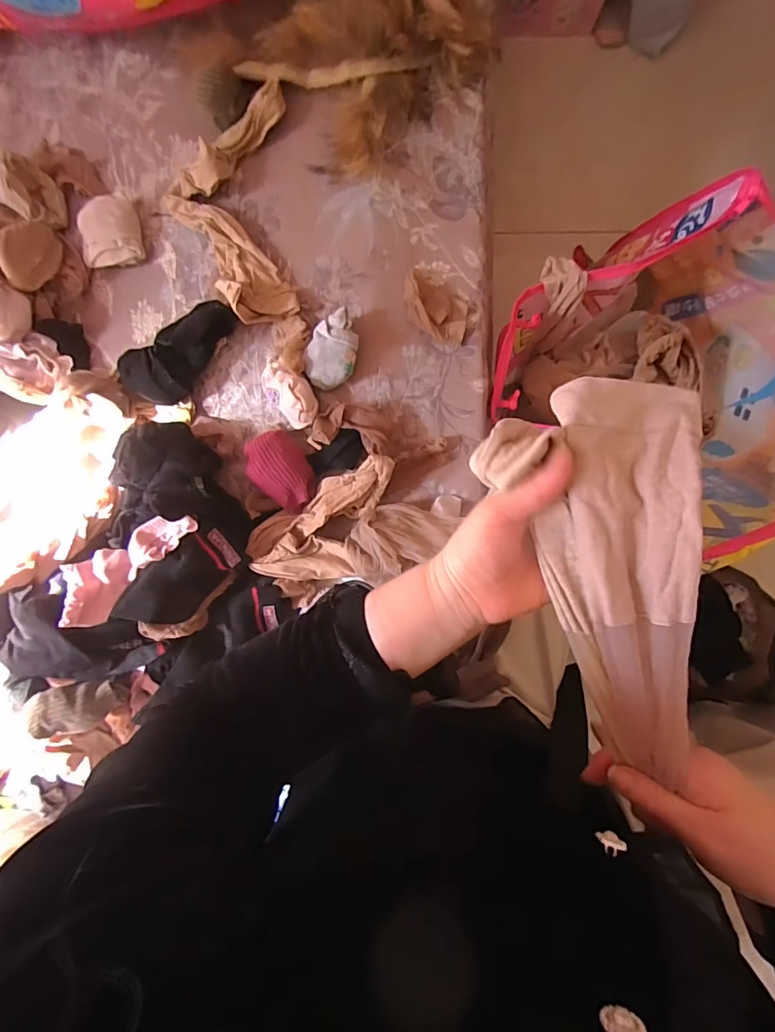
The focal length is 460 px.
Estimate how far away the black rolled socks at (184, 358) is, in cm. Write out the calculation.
Opposite edges: (127, 392), (237, 320)
Actual size ≈ 14.9 cm
Size in the image = √((237 - 127)² + (392 - 320)²) = 131 px
Distance = focal length × actual size / size in the image = 460 × 14.9 / 131 = 52.3 cm
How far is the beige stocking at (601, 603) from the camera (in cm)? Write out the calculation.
Opposite edges: (612, 377), (612, 757)
Actual size ≈ 21.5 cm
Size in the image = 757 - 377 = 380 px
Distance = focal length × actual size / size in the image = 460 × 21.5 / 380 = 26.0 cm
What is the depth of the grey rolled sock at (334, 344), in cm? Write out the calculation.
Opposite edges: (343, 306), (323, 390)
Actual size ≈ 9.7 cm
Size in the image = √((343 - 323)² + (390 - 306)²) = 86 px
Distance = focal length × actual size / size in the image = 460 × 9.7 / 86 = 51.9 cm
